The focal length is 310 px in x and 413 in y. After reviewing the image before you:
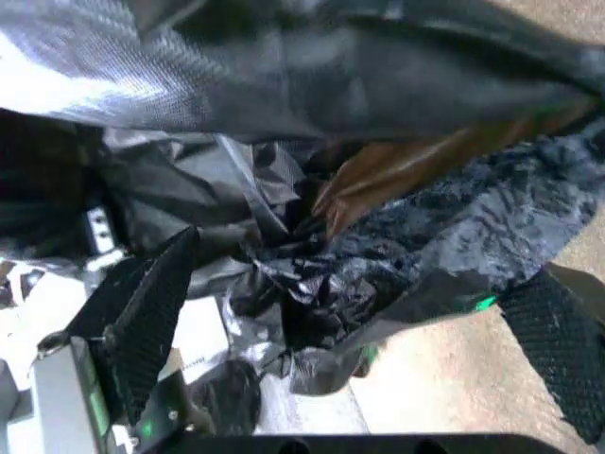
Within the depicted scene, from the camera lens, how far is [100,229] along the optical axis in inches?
9.12

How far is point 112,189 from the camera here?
0.24 m

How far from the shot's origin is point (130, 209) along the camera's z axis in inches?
9.30

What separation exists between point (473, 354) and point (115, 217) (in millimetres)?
543

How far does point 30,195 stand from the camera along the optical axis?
0.714 ft

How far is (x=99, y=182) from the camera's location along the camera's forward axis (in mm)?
238

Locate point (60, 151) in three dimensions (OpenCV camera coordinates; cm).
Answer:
(-17.7, -4.3, 22.8)

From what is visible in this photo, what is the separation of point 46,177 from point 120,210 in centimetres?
5.2

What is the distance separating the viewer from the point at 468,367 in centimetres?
52.2

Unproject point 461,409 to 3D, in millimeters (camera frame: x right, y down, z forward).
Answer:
(293, 239, 539)

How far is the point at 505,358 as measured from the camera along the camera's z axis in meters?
0.47

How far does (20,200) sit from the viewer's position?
0.21 metres

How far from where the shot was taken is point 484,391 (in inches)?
19.80

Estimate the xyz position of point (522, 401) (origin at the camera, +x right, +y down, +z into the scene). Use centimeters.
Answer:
(34.0, 19.5, 45.6)

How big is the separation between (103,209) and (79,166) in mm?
32
